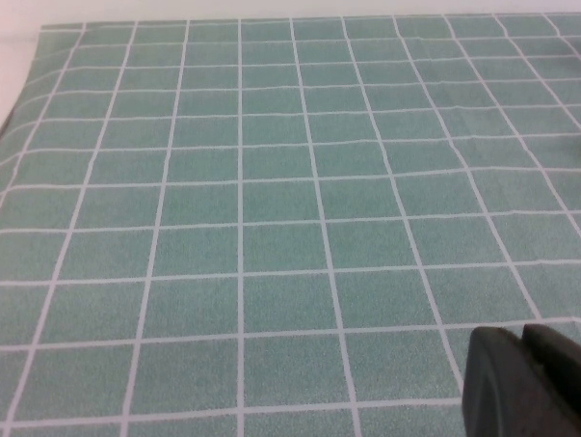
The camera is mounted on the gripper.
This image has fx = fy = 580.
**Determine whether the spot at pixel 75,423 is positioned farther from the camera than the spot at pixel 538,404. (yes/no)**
Yes

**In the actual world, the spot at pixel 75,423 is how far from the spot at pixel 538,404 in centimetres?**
~21.2cm

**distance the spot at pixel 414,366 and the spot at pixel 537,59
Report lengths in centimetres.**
~35.1cm

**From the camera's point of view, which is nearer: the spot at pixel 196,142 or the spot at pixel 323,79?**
The spot at pixel 196,142

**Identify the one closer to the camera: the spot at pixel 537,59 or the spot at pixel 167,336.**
The spot at pixel 167,336

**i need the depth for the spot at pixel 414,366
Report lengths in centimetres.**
~26.7cm

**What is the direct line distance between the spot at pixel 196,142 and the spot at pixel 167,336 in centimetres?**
~16.9cm

